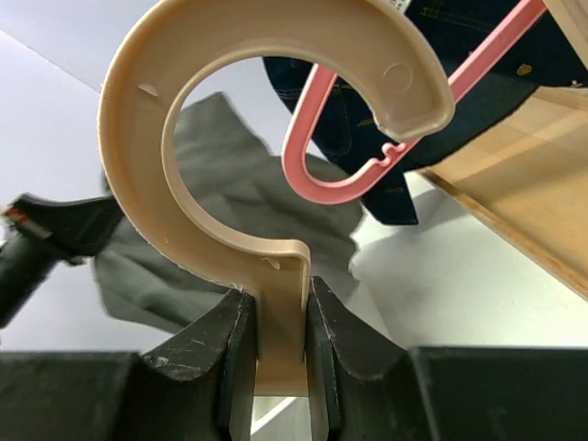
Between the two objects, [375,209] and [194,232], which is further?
[375,209]

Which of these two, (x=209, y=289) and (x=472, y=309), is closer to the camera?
(x=209, y=289)

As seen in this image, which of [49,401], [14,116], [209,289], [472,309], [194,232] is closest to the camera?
[49,401]

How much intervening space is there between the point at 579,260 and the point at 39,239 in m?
0.639

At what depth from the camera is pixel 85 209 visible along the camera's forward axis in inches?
18.87

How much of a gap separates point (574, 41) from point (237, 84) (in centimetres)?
84.7

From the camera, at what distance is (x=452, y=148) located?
2.232 feet

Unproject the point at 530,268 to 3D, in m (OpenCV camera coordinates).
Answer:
(0.324, 0.065, 0.582)

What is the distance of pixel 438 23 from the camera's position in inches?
19.37

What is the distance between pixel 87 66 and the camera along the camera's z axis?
3.449 ft

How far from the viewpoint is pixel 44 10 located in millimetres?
946

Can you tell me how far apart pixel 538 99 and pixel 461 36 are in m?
0.298

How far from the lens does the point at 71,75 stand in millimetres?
1073

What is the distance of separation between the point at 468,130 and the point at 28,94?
96.8 centimetres

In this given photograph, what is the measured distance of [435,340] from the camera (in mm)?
631

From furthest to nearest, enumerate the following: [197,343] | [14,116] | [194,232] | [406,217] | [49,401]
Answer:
[14,116] > [406,217] > [194,232] > [197,343] > [49,401]

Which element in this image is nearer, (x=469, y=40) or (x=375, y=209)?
(x=469, y=40)

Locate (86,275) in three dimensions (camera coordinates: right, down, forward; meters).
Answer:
(-0.460, 0.122, 0.916)

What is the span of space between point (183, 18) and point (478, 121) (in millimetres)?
621

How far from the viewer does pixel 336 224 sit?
56.3 centimetres

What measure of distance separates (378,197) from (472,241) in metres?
0.164

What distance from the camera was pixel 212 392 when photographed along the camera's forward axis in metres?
0.068

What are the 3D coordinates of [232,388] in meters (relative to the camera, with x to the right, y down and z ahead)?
(-0.012, 0.033, 0.082)
